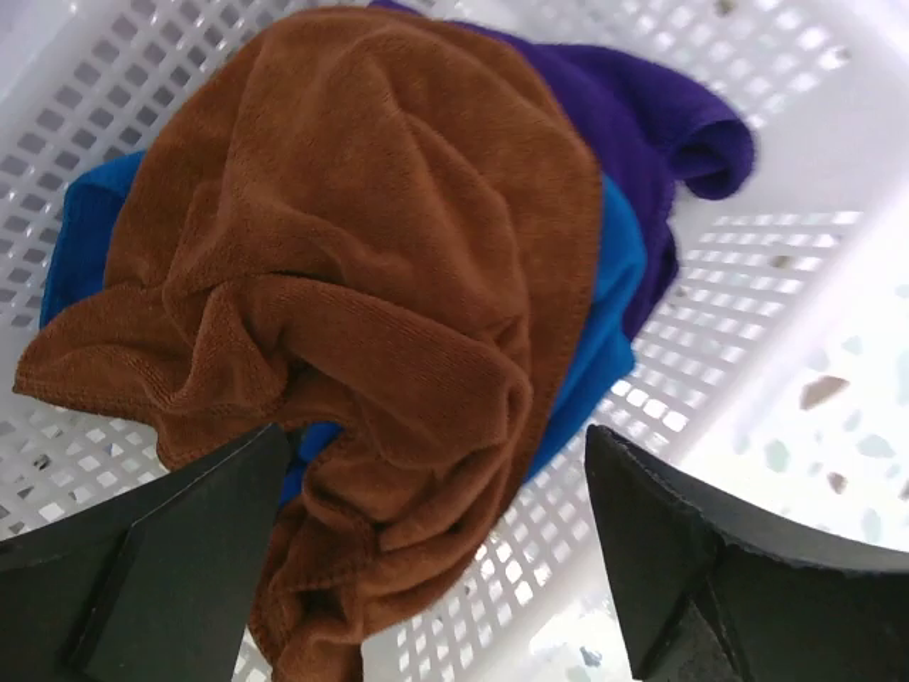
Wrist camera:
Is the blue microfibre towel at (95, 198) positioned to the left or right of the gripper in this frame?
left
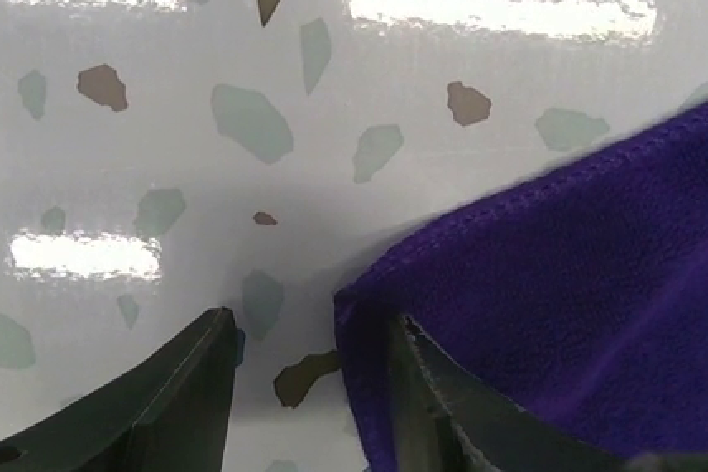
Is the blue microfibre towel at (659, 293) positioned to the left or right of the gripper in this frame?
right
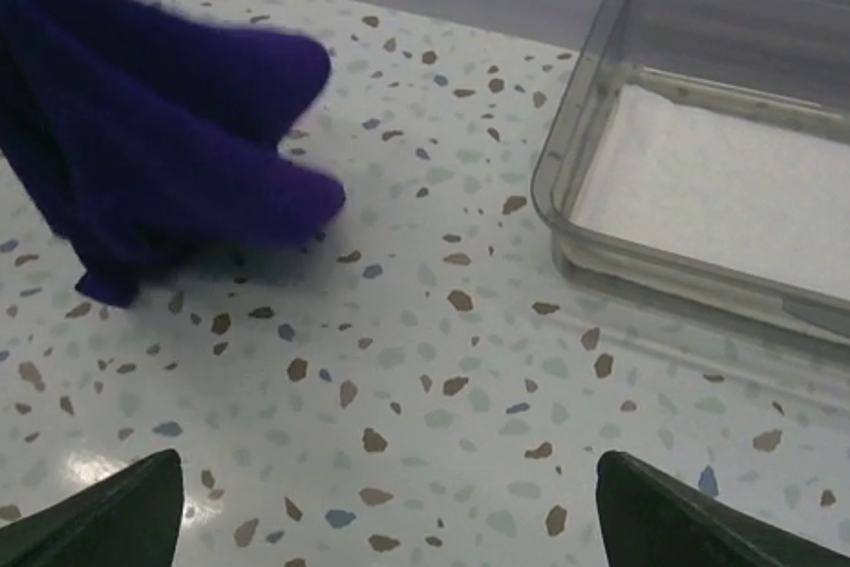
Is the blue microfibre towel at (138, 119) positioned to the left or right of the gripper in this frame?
left
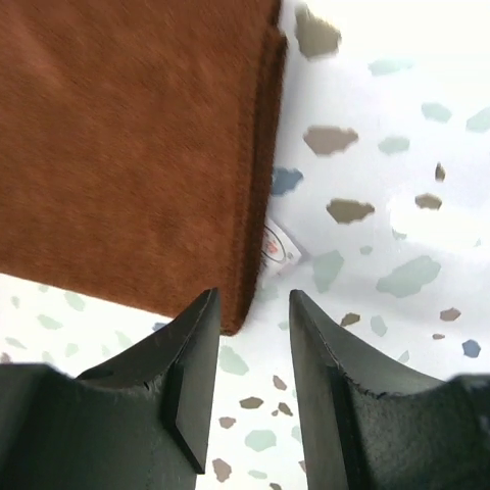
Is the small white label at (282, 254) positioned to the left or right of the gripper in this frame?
right
